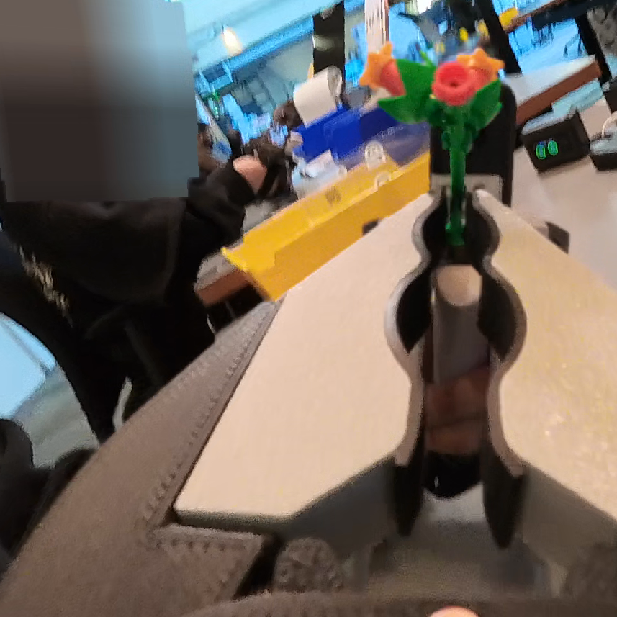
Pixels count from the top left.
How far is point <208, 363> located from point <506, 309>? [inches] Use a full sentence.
distance from point <208, 363> to point <506, 309> is roughly 1.9 in
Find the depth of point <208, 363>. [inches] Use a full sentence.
Measured from the camera, point <208, 363> is 3.6 in away.
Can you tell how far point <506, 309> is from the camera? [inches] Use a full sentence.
Looking through the camera, point <506, 309> is about 3.7 in away.
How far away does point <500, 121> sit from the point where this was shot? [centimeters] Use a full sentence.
Point <500, 121> appears at a camera distance of 27.8 cm.
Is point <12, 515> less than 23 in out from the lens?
yes
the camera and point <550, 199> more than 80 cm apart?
no
